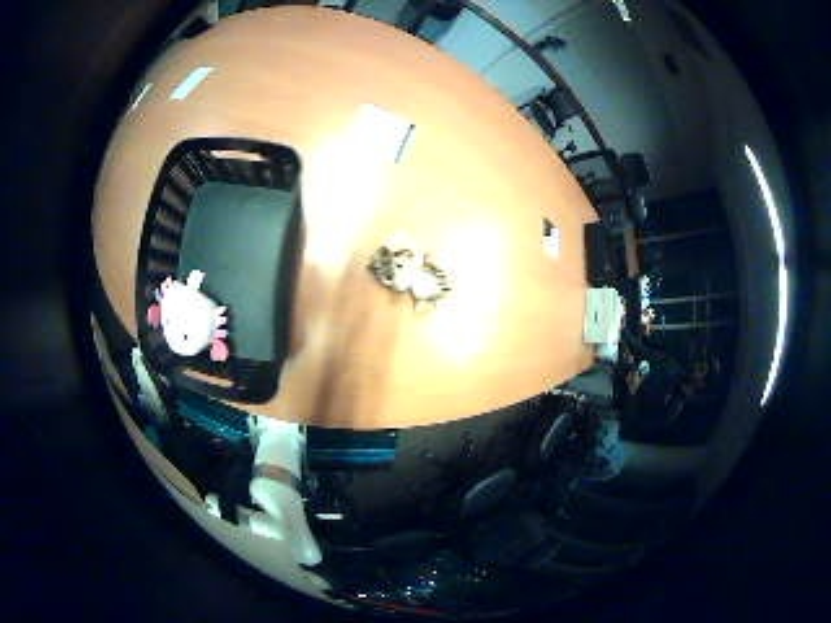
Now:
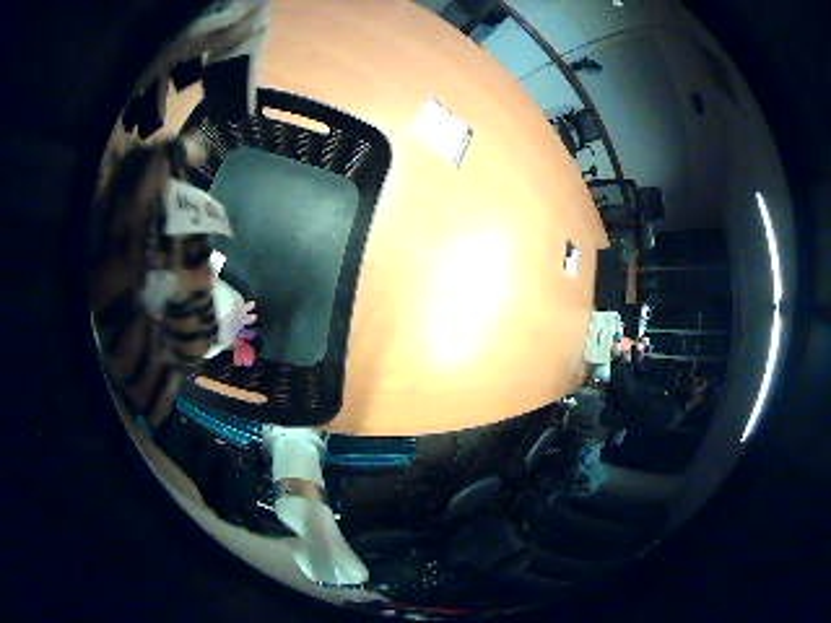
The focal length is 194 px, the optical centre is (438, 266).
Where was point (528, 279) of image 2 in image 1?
[497, 263]
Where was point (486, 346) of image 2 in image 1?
[455, 336]
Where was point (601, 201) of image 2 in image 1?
[587, 177]
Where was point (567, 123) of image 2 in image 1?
[542, 105]
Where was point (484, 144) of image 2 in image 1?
[431, 137]
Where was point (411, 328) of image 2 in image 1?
[365, 322]
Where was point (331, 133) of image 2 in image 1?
[262, 159]
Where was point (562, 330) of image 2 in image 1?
[550, 313]
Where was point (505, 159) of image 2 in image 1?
[455, 147]
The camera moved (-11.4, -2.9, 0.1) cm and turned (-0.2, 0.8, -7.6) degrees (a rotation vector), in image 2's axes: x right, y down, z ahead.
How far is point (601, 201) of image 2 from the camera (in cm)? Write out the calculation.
Match in image 1: (587, 177)
Lens distortion: too large to triangulate
Depth by eye ≈ 237.1 cm
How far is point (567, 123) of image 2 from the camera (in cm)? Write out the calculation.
Match in image 1: (542, 105)
Lens distortion: too large to triangulate
Depth by eye ≈ 183.6 cm
